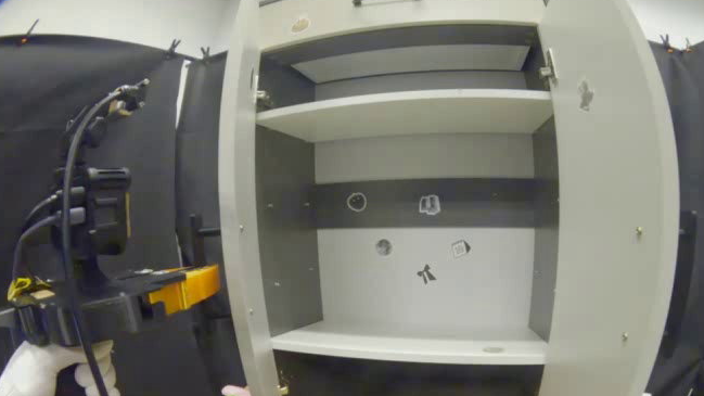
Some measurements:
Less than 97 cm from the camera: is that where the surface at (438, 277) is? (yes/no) yes
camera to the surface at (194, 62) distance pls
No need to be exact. I'd say 120 cm.
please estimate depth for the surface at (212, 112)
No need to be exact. Close to 117 cm.
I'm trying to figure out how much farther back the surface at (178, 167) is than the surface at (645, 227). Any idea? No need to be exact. The surface at (178, 167) sits 99 cm further back.
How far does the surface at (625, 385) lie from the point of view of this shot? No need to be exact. That's 16 cm.
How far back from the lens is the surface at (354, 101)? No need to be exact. It's roughly 51 cm from the lens.
